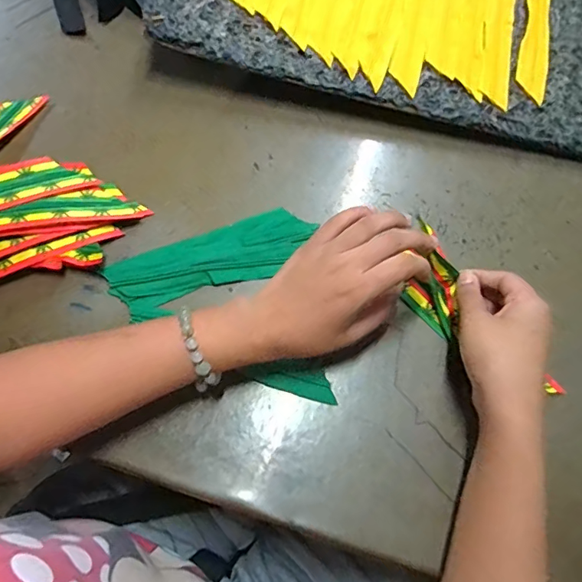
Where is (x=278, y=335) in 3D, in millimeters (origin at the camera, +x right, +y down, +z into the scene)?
(-9, 30, 334)

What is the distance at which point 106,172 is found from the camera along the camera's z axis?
457 millimetres

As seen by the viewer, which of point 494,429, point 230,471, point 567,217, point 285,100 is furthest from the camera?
point 285,100

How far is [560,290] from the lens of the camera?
1.372ft

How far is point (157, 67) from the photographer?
1.648ft

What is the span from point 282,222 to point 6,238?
231 millimetres

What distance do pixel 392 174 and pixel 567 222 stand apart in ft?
0.55

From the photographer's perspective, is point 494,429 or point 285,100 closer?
point 494,429

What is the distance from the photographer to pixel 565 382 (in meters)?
0.39

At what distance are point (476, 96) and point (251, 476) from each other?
401mm

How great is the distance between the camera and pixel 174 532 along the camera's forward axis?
1.591 ft

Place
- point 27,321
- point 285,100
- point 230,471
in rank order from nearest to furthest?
point 230,471 < point 27,321 < point 285,100

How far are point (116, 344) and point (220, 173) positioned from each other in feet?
0.69

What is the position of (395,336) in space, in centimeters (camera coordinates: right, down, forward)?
(8.7, 3.8, 39.9)

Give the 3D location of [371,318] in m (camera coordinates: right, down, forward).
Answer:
(0.060, 0.020, 0.360)

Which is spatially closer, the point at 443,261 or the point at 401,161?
the point at 443,261

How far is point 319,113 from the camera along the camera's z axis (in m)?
0.48

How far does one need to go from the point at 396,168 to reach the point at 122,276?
0.27 m

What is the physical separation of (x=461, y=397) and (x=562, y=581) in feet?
0.44

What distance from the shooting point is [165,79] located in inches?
19.56

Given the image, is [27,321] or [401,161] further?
[401,161]

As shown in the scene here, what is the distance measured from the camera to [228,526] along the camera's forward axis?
0.55 m

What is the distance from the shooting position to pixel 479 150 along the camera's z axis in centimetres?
46.4
